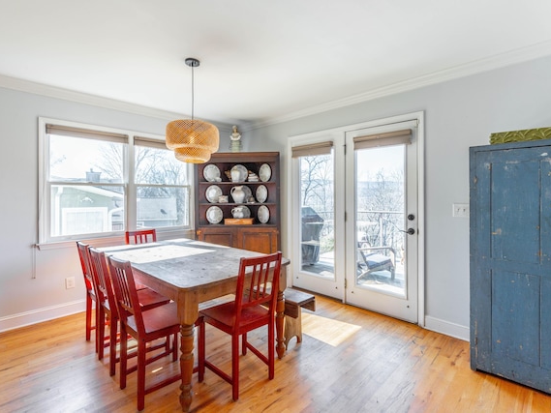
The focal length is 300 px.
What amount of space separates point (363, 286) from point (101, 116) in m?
3.61

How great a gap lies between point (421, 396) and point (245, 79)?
294cm

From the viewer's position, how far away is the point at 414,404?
1783 mm

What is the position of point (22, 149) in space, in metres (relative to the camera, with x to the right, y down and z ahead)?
(-2.51, -0.57, 3.02)

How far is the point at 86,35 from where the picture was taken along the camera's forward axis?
213cm

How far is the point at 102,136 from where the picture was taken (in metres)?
3.50

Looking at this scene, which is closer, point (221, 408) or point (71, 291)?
point (221, 408)

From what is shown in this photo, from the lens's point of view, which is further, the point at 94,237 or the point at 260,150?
the point at 260,150

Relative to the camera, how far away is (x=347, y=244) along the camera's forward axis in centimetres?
347

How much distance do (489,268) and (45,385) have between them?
3.15 meters

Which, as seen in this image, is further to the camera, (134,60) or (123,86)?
(123,86)

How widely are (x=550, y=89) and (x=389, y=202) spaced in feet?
4.98

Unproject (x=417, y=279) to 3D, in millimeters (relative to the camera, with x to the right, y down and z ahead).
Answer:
(1410, 717, 2876)

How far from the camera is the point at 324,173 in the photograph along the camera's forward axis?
3.70 m

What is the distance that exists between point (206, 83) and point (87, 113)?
4.90 feet

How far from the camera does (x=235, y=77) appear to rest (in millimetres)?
2860

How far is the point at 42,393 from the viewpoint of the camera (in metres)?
1.96

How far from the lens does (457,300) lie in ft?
8.59

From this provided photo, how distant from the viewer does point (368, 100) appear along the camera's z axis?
127 inches

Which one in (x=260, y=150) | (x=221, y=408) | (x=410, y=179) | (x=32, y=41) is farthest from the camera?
(x=260, y=150)

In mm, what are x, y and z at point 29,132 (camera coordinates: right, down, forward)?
(-2478, -753, 3052)

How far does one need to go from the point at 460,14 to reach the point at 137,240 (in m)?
3.66

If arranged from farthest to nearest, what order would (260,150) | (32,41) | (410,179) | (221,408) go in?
(260,150), (410,179), (32,41), (221,408)
